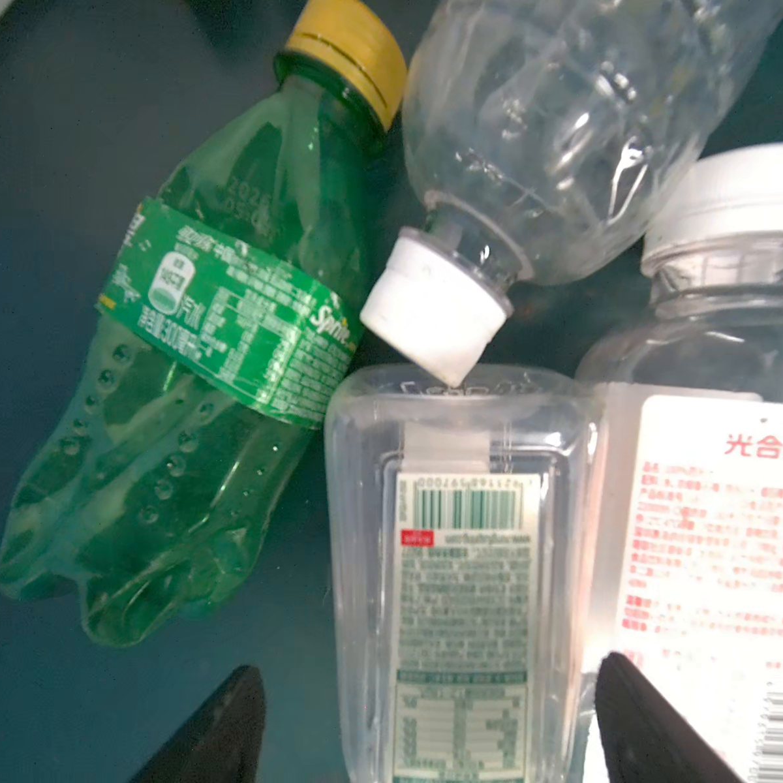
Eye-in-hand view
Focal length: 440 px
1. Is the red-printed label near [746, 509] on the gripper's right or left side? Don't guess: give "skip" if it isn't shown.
right
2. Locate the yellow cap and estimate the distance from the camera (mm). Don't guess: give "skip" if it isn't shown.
[350, 50], 106 millimetres
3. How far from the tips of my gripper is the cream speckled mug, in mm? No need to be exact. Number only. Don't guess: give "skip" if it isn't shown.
skip
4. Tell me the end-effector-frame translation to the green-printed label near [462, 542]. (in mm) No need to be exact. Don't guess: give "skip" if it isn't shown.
8 right, 33 up, 2 forward
